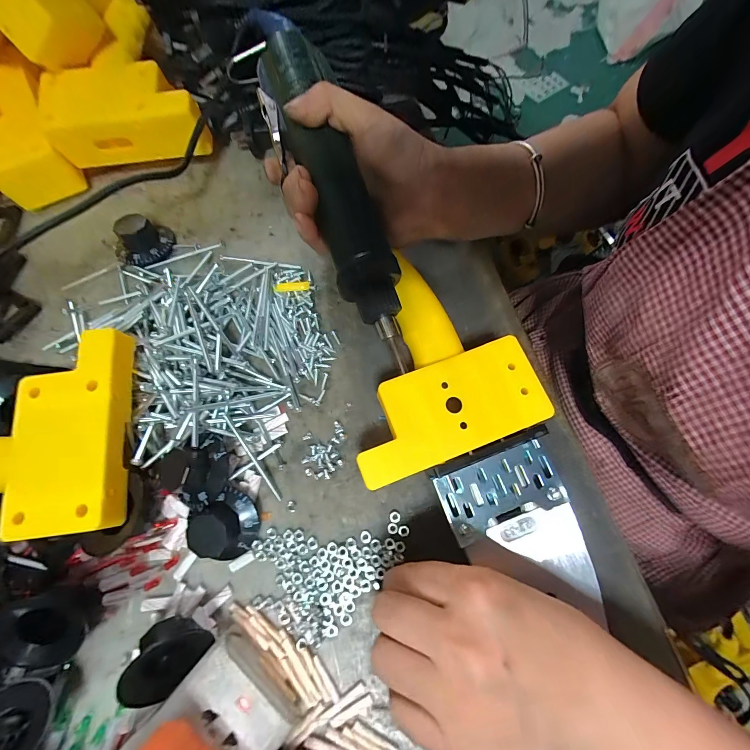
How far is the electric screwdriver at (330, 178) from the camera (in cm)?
23.0
